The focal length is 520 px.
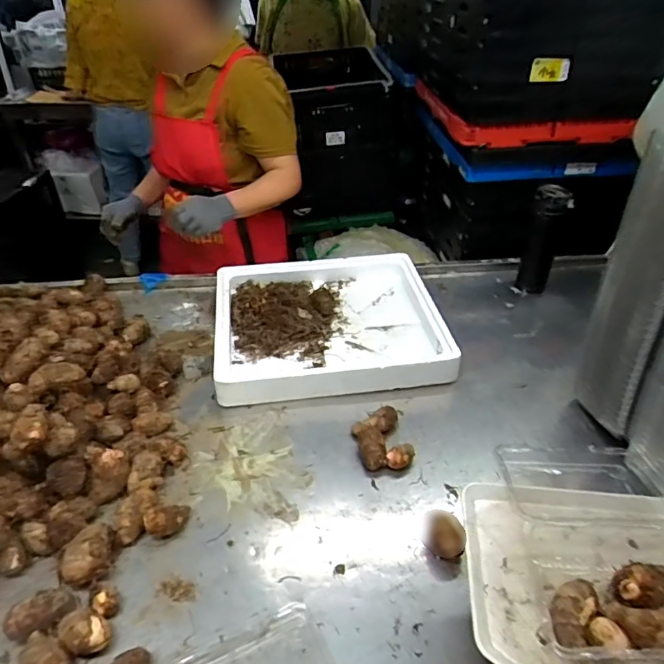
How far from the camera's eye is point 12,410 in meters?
0.717

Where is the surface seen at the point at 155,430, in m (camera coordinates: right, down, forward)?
(-0.296, 0.165, 0.875)

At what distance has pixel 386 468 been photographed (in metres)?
0.811

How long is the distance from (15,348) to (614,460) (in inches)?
33.26

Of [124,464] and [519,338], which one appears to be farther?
[519,338]

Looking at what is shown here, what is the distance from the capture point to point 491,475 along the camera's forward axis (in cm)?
79.2

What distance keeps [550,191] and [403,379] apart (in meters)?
0.467

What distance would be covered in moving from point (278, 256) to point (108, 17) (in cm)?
160.0

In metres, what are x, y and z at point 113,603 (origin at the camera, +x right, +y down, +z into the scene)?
(-0.264, 0.329, 0.632)

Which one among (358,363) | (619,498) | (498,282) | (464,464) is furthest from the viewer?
(498,282)

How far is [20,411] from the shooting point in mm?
718

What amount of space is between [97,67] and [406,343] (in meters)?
2.256

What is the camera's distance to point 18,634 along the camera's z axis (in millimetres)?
599

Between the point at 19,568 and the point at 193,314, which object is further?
the point at 193,314

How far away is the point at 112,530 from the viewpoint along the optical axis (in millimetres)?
707

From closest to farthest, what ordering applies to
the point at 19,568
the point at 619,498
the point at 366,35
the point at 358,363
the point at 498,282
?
the point at 619,498
the point at 19,568
the point at 358,363
the point at 498,282
the point at 366,35

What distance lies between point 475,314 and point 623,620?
729mm

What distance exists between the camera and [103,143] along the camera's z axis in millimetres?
2595

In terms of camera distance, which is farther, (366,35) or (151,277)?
(366,35)

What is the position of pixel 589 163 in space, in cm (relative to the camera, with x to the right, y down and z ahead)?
(56.2, -36.8, 114.0)

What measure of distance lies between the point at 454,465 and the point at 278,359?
38.3 centimetres

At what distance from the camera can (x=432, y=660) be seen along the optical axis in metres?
0.596

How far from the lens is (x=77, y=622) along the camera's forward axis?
590 millimetres
